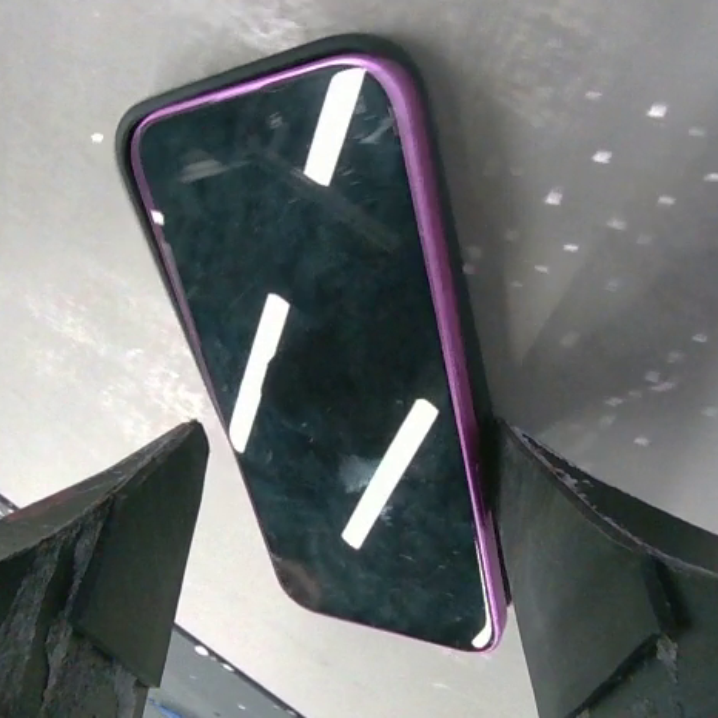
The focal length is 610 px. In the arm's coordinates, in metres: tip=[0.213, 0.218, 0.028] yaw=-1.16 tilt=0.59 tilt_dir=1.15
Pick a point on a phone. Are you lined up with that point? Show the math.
Phone: pixel (285, 185)
Spot straight below the gripper: (350, 430)
Offset right in the image ≈ -0.015 m
Offset up in the image ≈ 0.059 m
Image right, in the arm's axes = (cos(yaw), sin(yaw)) = (cos(-1.16), sin(-1.16)) = (0.399, -0.917)
Image up, in the arm's axes = (-sin(yaw), cos(yaw)) = (0.917, 0.399)
Move = offset right * image right + offset up * image up = -0.015 * (0.399, -0.917) + 0.059 * (0.917, 0.399) = (0.048, 0.037) m
Target = tip + move = (0.213, 0.218) + (0.048, 0.037) = (0.261, 0.255) m
Distance to move = sqrt(0.048^2 + 0.037^2) = 0.061 m
Lined up (within 0.02 m)? 0.061 >= 0.02, so no
